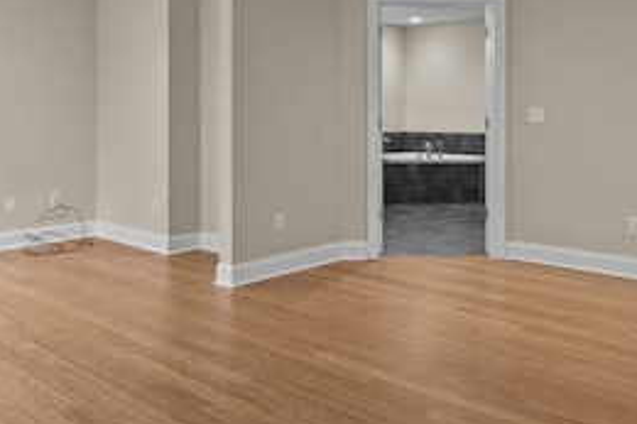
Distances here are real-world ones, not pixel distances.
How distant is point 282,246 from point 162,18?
84.2 inches

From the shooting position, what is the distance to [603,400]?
306cm

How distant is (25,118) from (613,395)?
4.87 metres

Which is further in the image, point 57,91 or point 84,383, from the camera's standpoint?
point 57,91

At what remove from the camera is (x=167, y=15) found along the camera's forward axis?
552cm

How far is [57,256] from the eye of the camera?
5.63 meters

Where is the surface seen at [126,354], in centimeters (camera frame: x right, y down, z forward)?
(-94, 66, 347)

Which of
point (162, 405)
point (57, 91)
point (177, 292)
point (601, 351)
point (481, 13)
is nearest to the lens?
point (162, 405)

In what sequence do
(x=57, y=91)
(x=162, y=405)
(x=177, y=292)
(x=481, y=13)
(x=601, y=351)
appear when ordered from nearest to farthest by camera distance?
(x=162, y=405) → (x=601, y=351) → (x=177, y=292) → (x=57, y=91) → (x=481, y=13)

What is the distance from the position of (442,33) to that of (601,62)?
475 cm

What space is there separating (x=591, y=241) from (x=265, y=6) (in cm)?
294

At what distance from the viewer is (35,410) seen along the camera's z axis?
2827 mm

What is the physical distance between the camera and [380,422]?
2818 mm

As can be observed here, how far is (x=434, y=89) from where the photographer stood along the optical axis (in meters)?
9.83

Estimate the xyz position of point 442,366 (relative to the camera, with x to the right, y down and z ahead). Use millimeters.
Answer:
(553, 674, 3421)

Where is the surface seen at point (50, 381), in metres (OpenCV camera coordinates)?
(-1.17, 0.71, 3.12)

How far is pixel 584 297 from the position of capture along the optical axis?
4.65 metres

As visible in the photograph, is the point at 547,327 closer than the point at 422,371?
No

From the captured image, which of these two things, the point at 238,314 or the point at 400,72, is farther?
the point at 400,72

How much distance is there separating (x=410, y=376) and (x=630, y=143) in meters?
2.86

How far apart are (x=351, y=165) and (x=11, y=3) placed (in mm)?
3181

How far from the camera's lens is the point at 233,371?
3.28 metres

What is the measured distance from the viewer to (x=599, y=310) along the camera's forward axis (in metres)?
4.38
